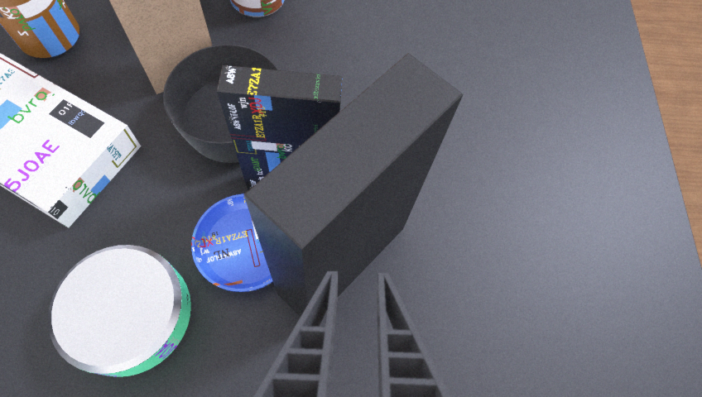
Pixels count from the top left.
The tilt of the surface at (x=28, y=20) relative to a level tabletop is 90°.
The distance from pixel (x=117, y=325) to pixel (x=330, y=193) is 20.1 cm.
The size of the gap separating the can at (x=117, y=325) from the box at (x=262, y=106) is 8.1 cm.
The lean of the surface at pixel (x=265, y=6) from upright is 0°.
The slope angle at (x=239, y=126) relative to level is 90°.
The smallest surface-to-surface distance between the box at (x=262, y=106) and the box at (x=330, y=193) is 2.4 cm.
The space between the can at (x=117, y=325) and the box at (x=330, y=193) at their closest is 6.2 cm.
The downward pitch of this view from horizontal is 66°.
